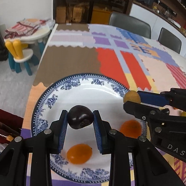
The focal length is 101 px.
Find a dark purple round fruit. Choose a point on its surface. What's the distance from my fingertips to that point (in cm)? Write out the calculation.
Where the fingertips would meet: pixel (79, 113), depth ≈ 13.1 cm
Dark purple round fruit: pixel (80, 119), depth ≈ 10.1 cm
Ahead = object depth - fingertip depth = 10.1 - 13.1 = -3.0 cm
Right of the fingertips ≈ 0.1 cm
Down from the fingertips ≈ -0.2 cm
Straight-line distance = √(ahead² + right² + down²) = √((-3.0)² + 0.1² + (-0.2)²) = 3.0 cm
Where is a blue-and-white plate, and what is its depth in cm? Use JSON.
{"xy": [55, 100], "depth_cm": 18.4}
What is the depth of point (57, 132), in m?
0.075
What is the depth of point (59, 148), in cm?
6.4
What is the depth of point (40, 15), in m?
1.078
